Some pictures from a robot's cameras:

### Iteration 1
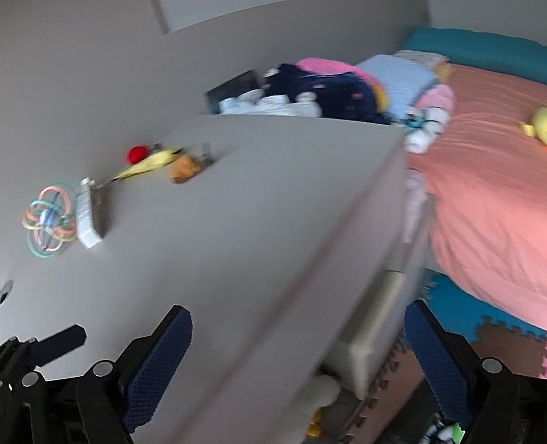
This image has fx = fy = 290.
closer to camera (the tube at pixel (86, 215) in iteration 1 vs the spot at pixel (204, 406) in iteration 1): The spot at pixel (204, 406) in iteration 1.

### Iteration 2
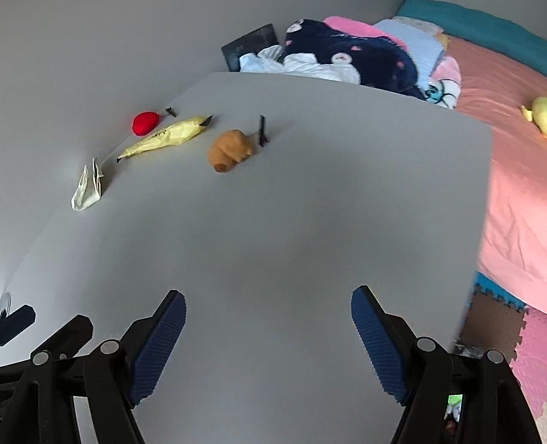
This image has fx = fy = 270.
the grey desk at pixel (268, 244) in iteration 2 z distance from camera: 21.1 centimetres.
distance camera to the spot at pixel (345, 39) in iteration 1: 103.6 centimetres.
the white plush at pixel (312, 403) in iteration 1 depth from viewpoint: 63.6 centimetres.
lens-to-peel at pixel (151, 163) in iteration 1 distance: 47.4 centimetres.
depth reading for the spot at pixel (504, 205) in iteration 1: 57.1 centimetres.
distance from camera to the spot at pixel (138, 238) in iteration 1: 34.3 centimetres.
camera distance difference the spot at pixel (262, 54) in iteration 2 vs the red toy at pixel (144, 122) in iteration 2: 15.1 centimetres.
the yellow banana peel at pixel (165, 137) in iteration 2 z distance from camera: 31.6 centimetres.
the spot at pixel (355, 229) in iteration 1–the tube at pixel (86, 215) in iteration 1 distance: 37.6 centimetres.
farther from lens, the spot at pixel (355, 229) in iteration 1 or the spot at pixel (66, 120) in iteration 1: The spot at pixel (66, 120) in iteration 1.
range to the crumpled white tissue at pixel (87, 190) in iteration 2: 30.6 centimetres.
